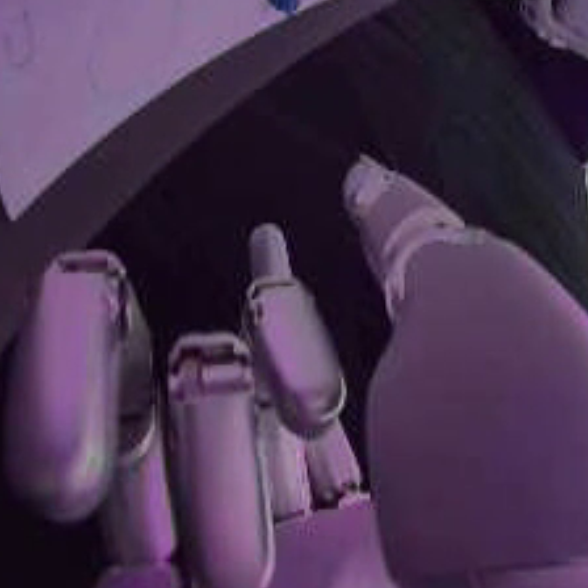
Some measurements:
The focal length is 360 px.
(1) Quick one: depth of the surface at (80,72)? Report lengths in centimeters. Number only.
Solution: 14.9
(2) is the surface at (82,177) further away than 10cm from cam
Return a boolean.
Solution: true
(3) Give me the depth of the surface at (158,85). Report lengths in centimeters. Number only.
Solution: 22.0
